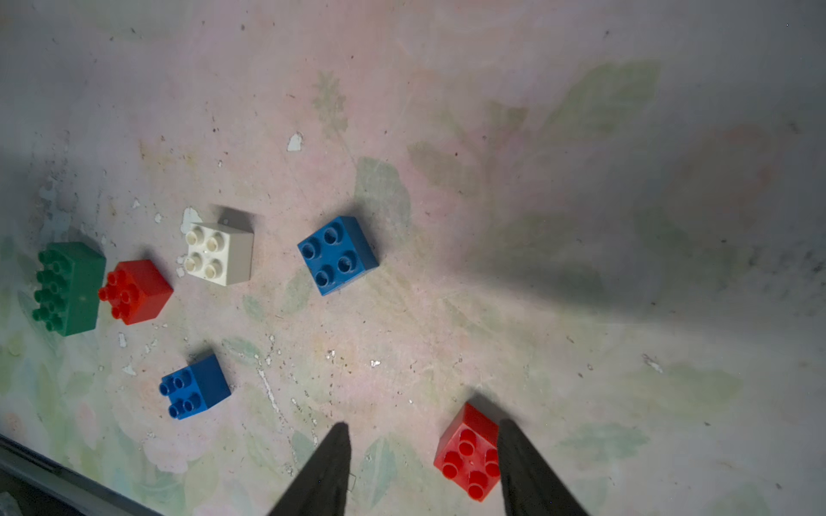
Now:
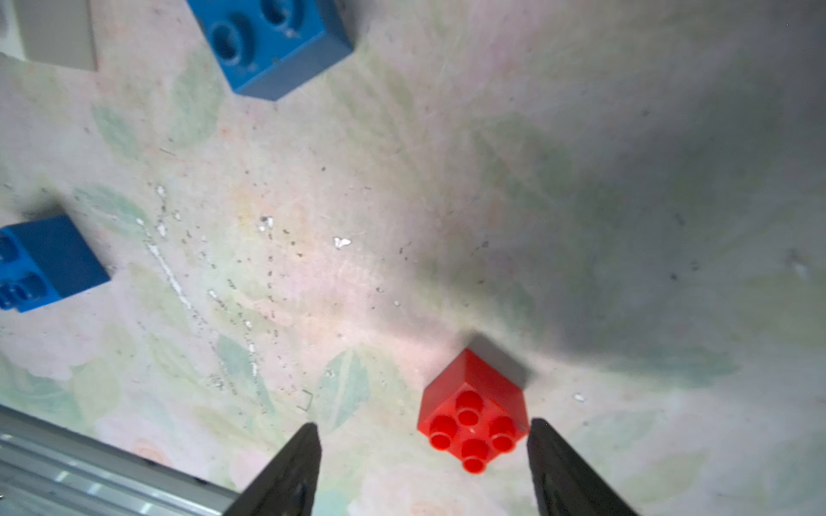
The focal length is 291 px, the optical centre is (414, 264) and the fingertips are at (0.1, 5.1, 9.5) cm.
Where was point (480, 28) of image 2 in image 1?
[440, 253]
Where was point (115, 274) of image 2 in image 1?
[234, 391]
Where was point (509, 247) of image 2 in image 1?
[475, 361]
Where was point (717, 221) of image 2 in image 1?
[592, 339]
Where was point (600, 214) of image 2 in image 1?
[523, 339]
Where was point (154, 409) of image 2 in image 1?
[239, 496]
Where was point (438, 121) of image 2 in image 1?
[424, 295]
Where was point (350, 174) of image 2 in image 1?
[379, 324]
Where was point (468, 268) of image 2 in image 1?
[452, 376]
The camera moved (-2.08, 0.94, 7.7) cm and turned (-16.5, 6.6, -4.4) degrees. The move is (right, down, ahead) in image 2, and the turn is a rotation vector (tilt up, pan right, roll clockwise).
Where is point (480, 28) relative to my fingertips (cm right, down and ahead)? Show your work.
Same point in image 1: (440, 253)
Lens distortion: small, but non-square pixels can throw off triangulation
Depth ≈ 8.3 cm
Right of the camera ≈ 1.9 cm
Down from the camera ≈ -6.3 cm
Offset = (right, down, depth) − fingertips = (1.9, -6.3, 8.3) − (0.1, 5.1, 9.5) = (1.8, -11.4, -1.2) cm
Between the fingers? no
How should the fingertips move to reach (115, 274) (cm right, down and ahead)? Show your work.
Same point in image 1: (234, 391)
Lens distortion: small
Corrected for the turn = (234, 391) rotated by (16.5, -6.6, 4.4) degrees = (194, 291)
Disparity in x = 194 − 115 = 79 px
Pixels from centre = 194 − 414 = -220 px
Depth = (focal length × move right − pixels from centre × move ahead) ÷ disparity = (291 × (-2.08) − (-220) × 7.7) ÷ 79 = (-605.28 − (-1694)) ÷ 79 = 1088.72 ÷ 79 = 13.8 cm
Right of the camera = (x − centre x) × depth ÷ focal length = (115 − 414) × 13.8 ÷ 291 = -14.2 cm
Down from the camera = (y − centre y) × depth ÷ focal length = (274 − 264) × 13.8 ÷ 291 = 0.5 cm
Offset = (right, down, depth) − fingertips = (-14.2, 0.5, 13.8) − (0.1, 5.1, 9.5) = (-14.3, -4.6, 4.3) cm
Between the fingers? no
